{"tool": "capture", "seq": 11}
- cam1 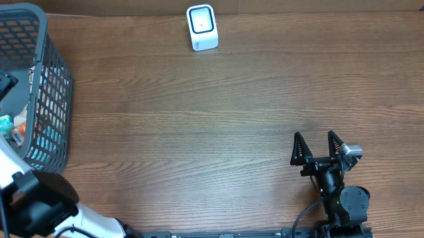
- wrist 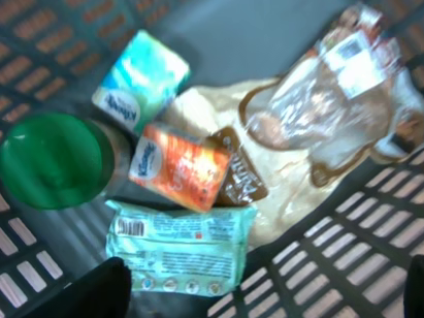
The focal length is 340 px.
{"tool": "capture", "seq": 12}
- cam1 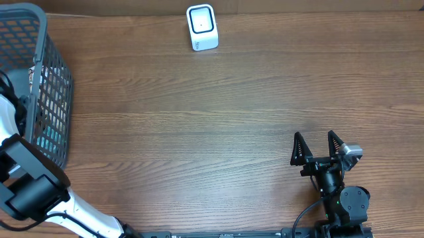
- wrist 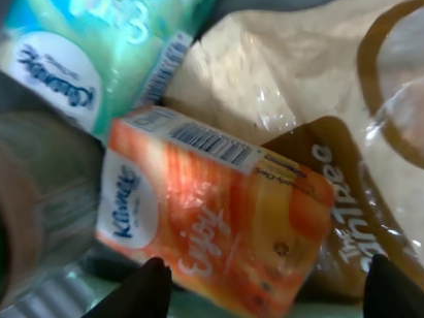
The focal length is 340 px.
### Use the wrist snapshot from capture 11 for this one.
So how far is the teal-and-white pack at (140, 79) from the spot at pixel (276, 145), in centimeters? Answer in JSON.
{"result_cm": 12.7}

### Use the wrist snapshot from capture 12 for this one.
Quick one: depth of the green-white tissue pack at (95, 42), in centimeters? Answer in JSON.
{"result_cm": 11.8}

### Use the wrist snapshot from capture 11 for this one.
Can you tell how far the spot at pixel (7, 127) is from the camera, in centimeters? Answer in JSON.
{"result_cm": 29.9}

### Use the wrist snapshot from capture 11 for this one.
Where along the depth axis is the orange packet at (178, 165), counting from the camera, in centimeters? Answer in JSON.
{"result_cm": 28.0}

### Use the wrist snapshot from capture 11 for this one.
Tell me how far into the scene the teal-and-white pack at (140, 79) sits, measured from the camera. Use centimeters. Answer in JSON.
{"result_cm": 28.9}

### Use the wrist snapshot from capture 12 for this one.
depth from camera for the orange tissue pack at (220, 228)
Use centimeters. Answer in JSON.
{"result_cm": 10.5}

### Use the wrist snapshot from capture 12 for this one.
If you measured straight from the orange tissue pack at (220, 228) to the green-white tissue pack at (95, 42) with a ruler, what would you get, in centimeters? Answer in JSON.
{"result_cm": 7.4}

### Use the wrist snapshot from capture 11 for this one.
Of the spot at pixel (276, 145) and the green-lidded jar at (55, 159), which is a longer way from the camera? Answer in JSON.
{"result": "spot at pixel (276, 145)"}

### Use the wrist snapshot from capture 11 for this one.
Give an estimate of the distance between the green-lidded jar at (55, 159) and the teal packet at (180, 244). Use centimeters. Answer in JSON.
{"result_cm": 11.9}

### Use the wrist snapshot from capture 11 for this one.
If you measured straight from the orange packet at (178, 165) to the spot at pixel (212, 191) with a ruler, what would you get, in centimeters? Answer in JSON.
{"result_cm": 3.4}

